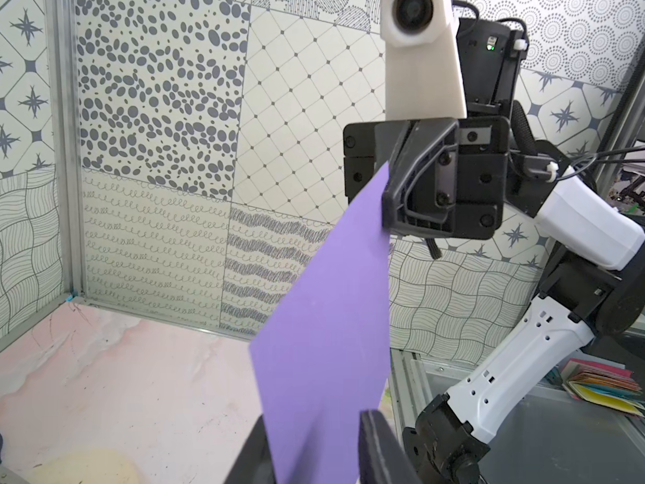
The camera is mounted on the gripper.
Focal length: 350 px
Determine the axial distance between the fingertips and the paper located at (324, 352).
13 mm in the pointing direction.
